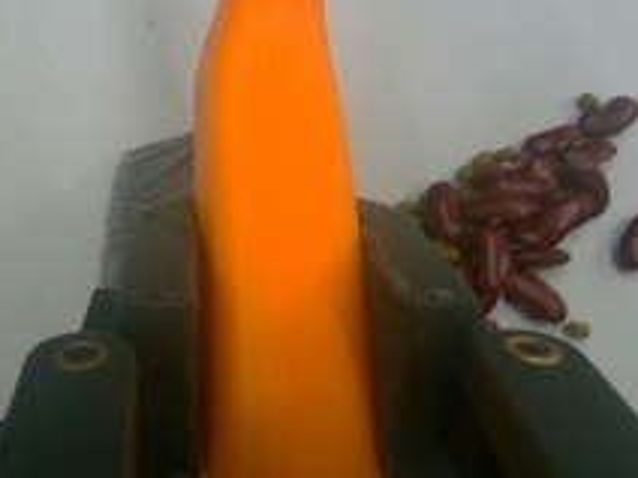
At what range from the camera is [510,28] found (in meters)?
0.193

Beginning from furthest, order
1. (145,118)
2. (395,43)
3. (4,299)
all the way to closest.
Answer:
(395,43) > (145,118) > (4,299)

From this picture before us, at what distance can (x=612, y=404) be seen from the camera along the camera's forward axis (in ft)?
0.225

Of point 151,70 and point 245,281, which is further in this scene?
point 151,70

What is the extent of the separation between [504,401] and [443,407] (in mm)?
14

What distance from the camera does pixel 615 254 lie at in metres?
0.172

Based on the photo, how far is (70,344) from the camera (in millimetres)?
71

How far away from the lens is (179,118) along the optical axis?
6.50 inches

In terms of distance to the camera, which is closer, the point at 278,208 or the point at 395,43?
the point at 278,208

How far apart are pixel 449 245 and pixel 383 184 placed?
0.022m

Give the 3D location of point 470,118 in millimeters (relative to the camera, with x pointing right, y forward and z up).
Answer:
(38, 179, 31)

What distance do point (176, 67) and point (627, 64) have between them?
0.404 feet

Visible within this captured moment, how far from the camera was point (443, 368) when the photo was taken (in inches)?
3.16

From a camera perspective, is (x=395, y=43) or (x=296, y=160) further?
(x=395, y=43)

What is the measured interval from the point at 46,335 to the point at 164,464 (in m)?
0.077

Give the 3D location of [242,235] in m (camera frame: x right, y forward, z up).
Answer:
(-0.011, 0.089, 0.000)

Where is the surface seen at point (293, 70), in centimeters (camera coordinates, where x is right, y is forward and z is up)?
(-0.4, 9.4, 2.4)

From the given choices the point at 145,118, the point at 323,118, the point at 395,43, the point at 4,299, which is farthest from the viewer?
the point at 395,43

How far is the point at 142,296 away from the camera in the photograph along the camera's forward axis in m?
0.076

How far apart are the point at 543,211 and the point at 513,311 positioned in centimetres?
2.7

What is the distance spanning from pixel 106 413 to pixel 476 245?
4.67 inches

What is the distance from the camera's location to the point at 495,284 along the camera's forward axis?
0.525 feet

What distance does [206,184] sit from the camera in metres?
0.095
